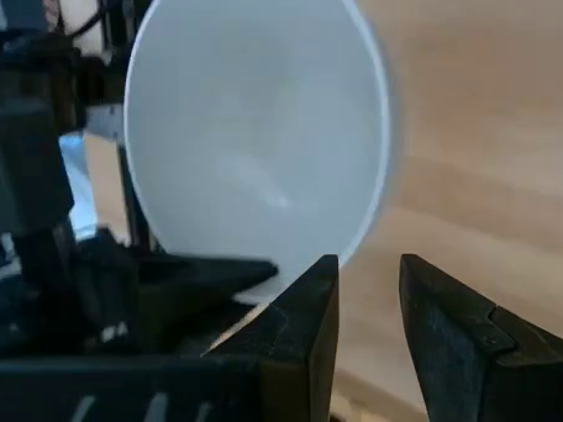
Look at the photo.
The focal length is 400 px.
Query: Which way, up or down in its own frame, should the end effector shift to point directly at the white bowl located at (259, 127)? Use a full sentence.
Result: To aim directly at the white bowl located at (259, 127), the end effector must shift, in its own frame, up.
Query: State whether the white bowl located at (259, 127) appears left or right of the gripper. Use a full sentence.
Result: To bring the tool in line with the white bowl located at (259, 127), nudge it left.
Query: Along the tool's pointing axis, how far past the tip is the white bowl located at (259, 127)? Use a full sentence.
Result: The approach depth from the fingertips to the white bowl located at (259, 127) is about 0.116 m.
